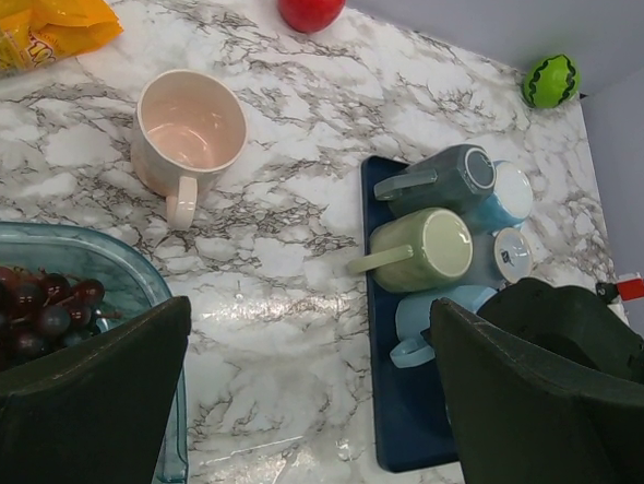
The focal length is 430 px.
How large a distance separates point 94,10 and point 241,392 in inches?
14.26

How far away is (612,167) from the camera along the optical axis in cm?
81.7

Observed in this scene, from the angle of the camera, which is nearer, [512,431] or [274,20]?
[512,431]

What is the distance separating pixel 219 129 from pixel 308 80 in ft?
0.56

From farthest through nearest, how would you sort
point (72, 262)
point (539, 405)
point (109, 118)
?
1. point (109, 118)
2. point (72, 262)
3. point (539, 405)

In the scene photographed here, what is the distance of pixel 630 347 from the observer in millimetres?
228

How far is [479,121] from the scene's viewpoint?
66.2 cm

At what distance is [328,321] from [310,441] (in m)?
0.12

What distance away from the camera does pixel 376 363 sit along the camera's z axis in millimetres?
467

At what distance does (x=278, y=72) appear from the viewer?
0.50m

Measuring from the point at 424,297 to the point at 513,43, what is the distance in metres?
0.48

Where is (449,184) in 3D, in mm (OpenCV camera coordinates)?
(136, -62, 457)

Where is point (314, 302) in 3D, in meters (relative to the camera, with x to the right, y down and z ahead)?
(-0.007, 0.064, 0.456)

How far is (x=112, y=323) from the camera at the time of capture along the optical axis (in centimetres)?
35.7

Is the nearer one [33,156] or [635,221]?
[33,156]

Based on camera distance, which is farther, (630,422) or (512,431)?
(512,431)

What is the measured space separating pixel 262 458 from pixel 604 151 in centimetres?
84.5

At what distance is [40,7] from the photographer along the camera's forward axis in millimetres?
339

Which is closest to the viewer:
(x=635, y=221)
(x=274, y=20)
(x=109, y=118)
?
(x=109, y=118)

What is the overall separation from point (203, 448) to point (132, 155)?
0.27 meters

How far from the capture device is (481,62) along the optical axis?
2.293 ft

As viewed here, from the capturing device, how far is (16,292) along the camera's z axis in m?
0.28

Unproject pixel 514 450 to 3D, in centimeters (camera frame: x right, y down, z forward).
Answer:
(3.8, 4.1, 8.3)
